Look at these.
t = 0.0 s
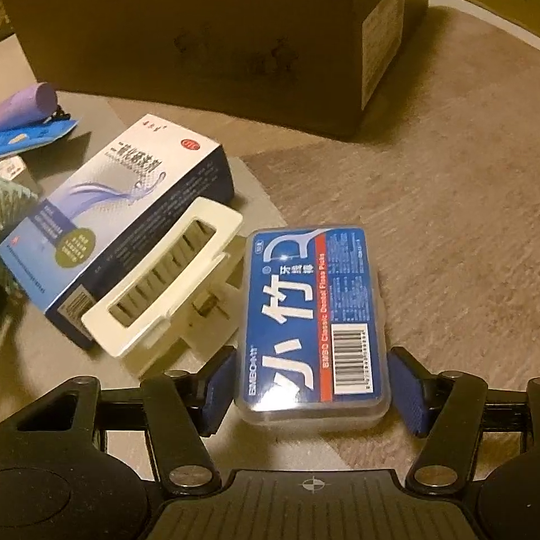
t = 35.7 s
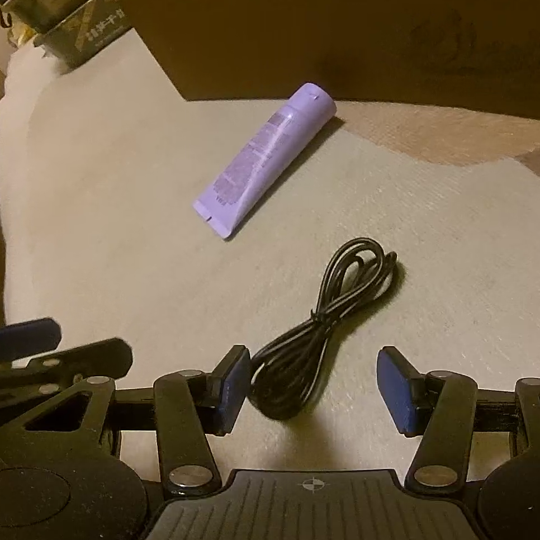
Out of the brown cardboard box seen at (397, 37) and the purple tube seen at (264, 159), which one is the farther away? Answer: The purple tube
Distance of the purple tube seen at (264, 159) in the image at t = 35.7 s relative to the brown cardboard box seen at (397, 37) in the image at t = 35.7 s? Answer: 10.8 centimeters
